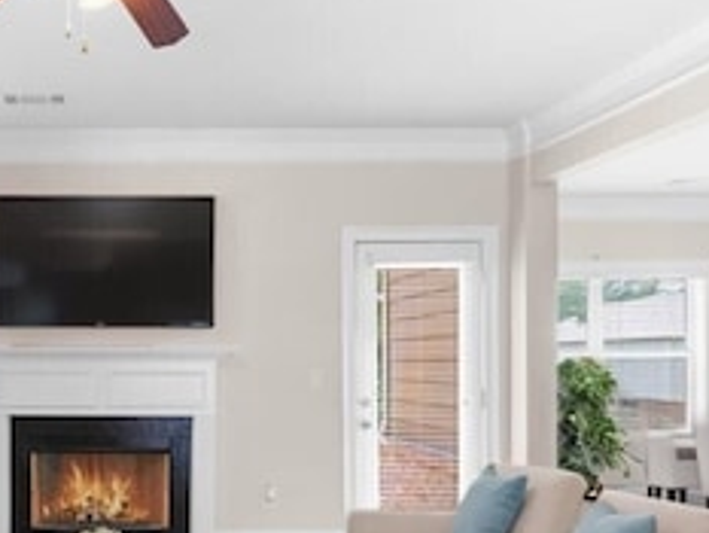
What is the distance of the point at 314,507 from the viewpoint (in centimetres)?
638

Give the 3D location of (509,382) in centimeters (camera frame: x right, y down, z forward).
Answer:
(93, 75, 662)

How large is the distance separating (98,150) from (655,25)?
3.16m

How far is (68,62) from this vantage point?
4949mm

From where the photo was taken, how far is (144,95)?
5.61 metres

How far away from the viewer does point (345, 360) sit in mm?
6500

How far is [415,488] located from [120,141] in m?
2.94

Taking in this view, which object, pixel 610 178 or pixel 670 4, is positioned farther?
pixel 610 178

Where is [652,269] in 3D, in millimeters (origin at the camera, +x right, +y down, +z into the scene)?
(2333, 74, 9020)

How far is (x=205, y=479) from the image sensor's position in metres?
6.13

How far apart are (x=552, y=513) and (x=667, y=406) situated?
5.46 meters

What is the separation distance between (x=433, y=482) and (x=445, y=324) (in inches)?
40.6

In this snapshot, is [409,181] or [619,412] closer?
[409,181]

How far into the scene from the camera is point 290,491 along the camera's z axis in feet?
20.8

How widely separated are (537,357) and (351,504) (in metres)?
1.44

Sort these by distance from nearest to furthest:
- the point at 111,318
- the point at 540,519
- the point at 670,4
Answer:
the point at 540,519 < the point at 670,4 < the point at 111,318

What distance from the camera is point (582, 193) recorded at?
889 centimetres

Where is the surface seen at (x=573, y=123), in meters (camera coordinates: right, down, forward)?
(1.15, -0.77, 6.16)

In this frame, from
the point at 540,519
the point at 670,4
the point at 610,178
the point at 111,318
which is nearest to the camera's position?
the point at 540,519

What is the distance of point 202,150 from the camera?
6.45 metres

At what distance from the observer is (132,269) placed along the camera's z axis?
6.21m

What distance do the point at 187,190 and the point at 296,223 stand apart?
2.41 feet
